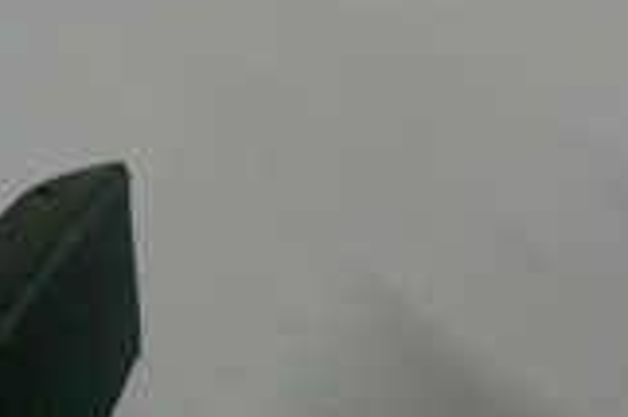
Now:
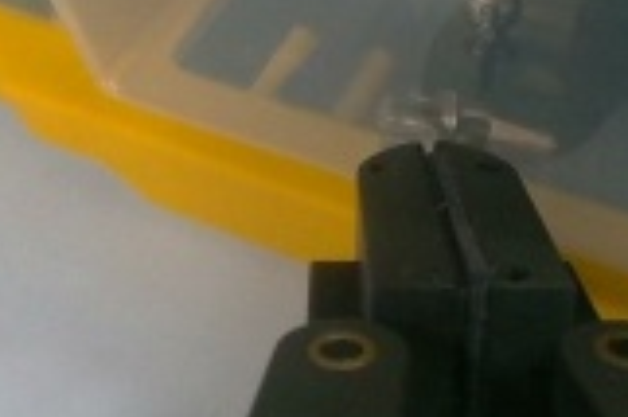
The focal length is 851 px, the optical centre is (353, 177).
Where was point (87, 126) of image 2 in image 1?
out of view
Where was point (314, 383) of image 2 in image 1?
on the gripper
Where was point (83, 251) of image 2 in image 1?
out of view
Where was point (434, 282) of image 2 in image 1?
on the gripper
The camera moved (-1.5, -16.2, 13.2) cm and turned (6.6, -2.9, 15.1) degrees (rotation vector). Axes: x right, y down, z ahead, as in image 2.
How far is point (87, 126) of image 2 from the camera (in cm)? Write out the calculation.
Same point in image 1: out of view, so can't triangulate
Depth ≈ 14.4 cm
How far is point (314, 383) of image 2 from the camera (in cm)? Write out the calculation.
Same point in image 1: it moves with the camera, so can't triangulate
Depth ≈ 6.5 cm
